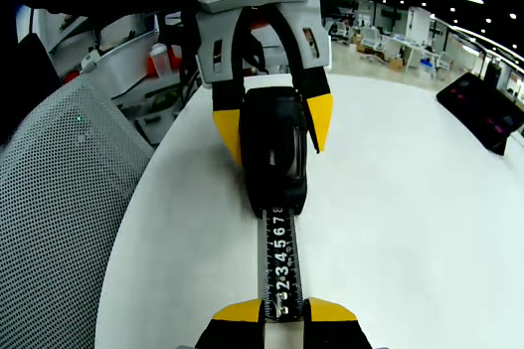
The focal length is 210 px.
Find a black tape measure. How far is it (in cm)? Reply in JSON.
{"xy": [283, 287], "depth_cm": 12.1}
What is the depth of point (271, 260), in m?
0.135
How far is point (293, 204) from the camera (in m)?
0.159
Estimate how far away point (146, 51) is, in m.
0.760
